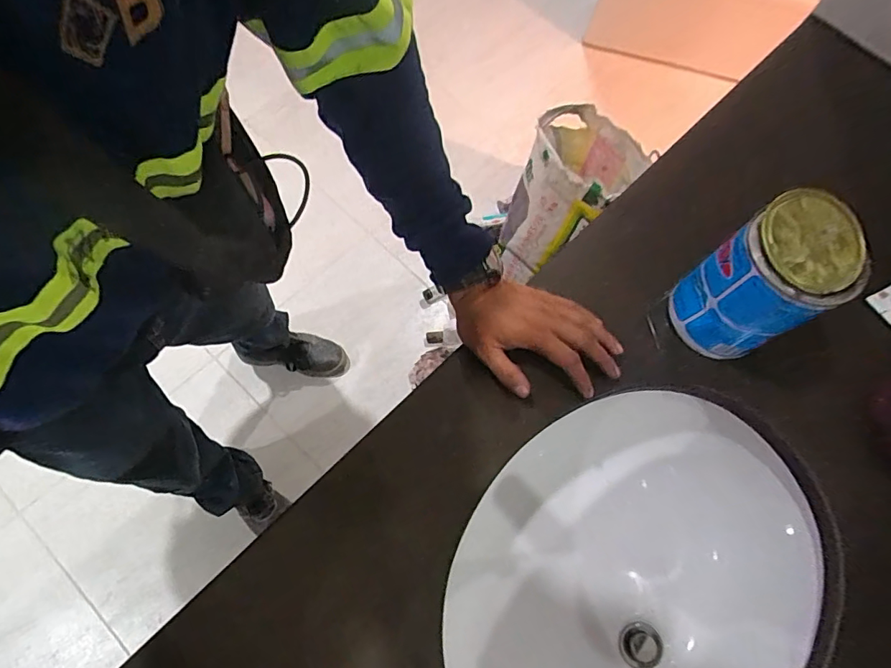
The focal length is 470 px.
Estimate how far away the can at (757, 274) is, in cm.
46.6
